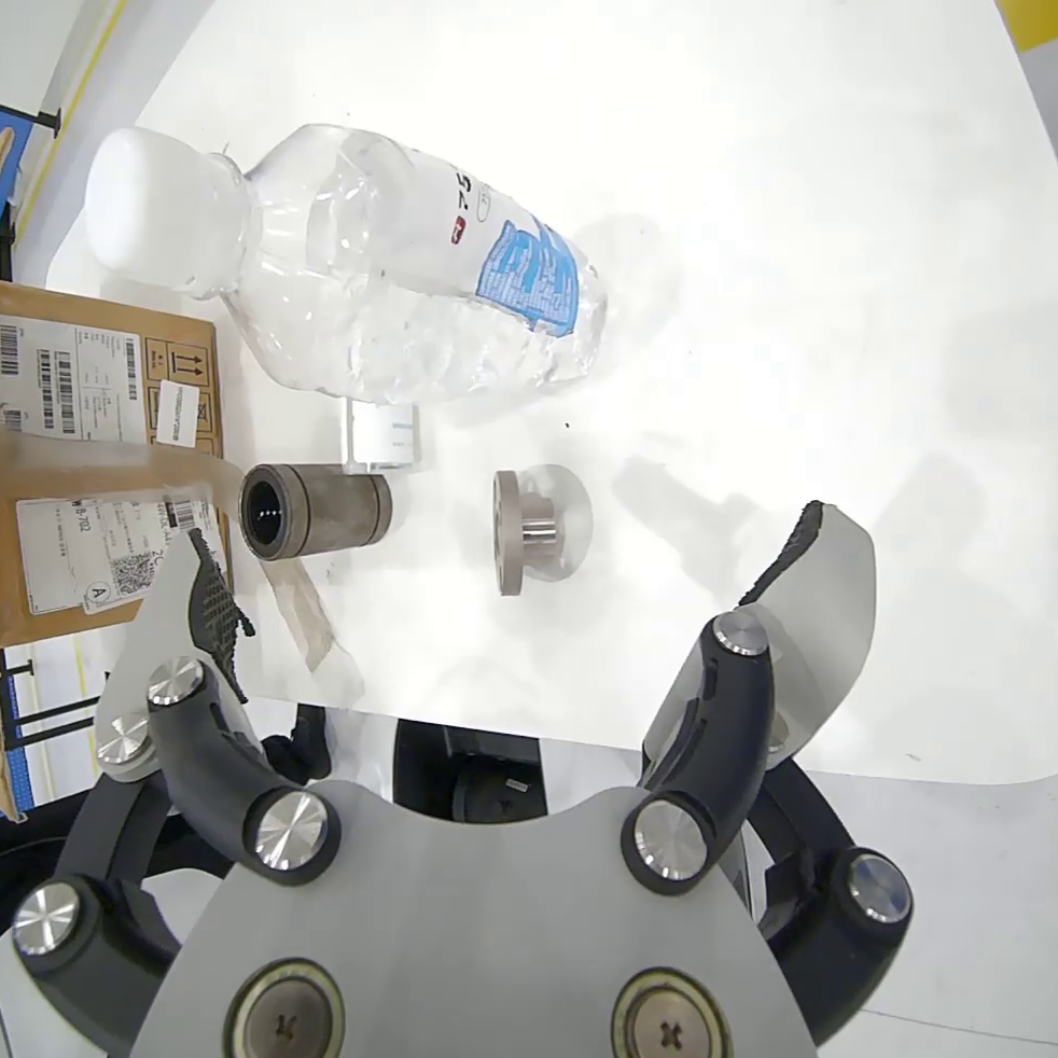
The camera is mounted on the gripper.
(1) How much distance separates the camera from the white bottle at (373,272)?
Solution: Roughly 13.8 centimetres
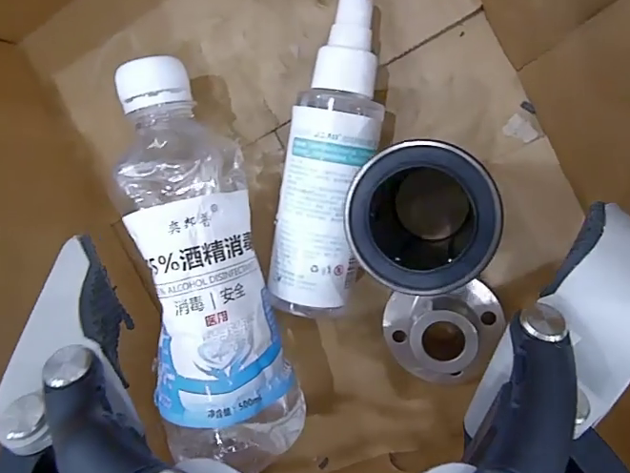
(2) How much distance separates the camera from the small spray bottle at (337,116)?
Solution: Roughly 19.5 centimetres
